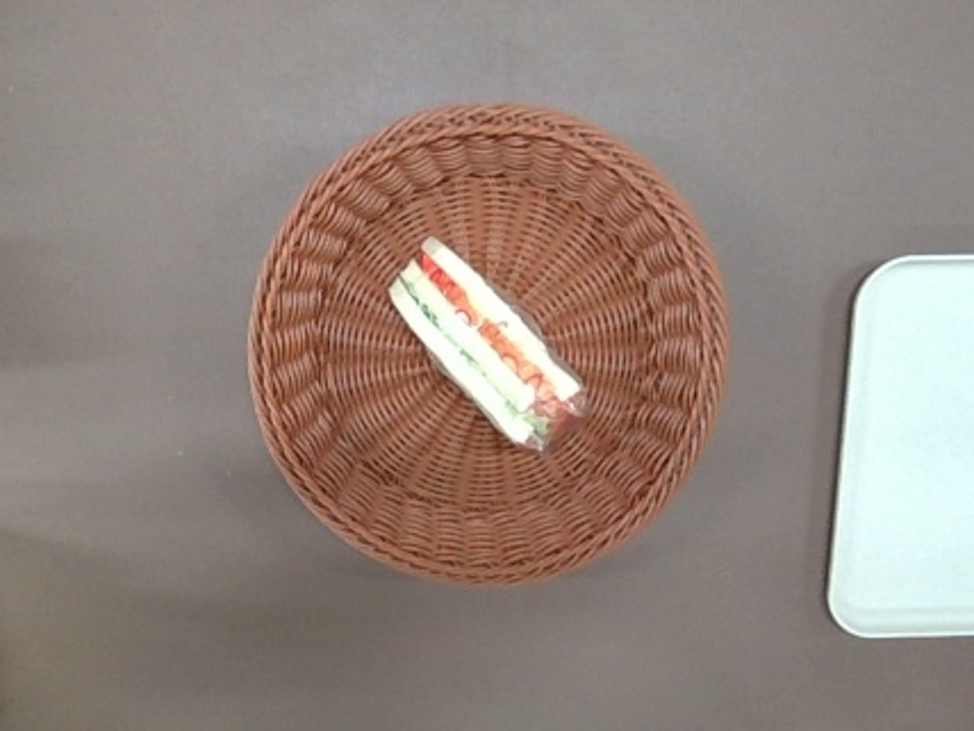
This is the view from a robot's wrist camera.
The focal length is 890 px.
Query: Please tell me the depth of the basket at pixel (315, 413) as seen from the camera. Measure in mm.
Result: 582mm
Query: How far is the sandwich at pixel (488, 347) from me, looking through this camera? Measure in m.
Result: 0.495m
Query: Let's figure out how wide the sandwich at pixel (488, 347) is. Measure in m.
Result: 0.051m
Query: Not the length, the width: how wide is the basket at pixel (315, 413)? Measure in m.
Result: 0.290m
